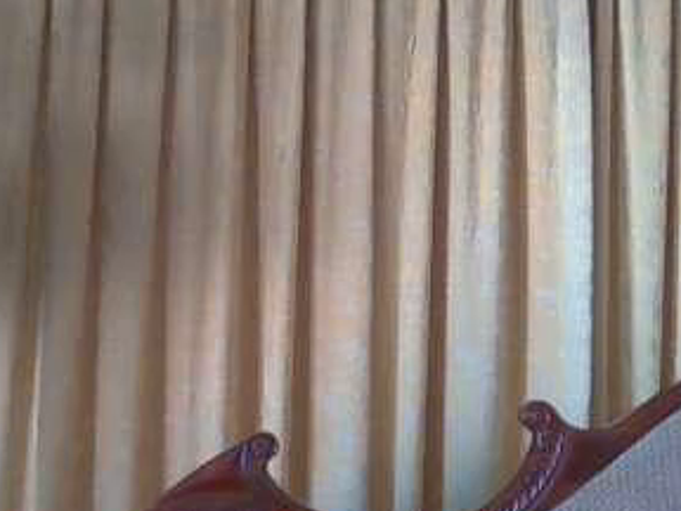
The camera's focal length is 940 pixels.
Which is more close to camera, point 672,457 or point 88,67? Format: JSON Answer: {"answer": "point 672,457"}
What's the depth to point 154,405 (feet)? Format: JSON Answer: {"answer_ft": 7.8}
Is the gap between the camera and point 29,136 smaller than 3 feet? Format: JSON Answer: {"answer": false}
How far off is point 412,429 from whoever took this picture (feet)? Format: JSON Answer: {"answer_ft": 7.8}
Could you estimate how far point 440,268 is from the camera (feet)? Format: JSON Answer: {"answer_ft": 8.0}
Can you estimate how far point 672,457 is from point 154,405 (feet)? Format: JSON Answer: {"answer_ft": 4.1}
Distance of point 412,429 relative to point 88,67 (feet)? Format: JSON Answer: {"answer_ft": 4.1}
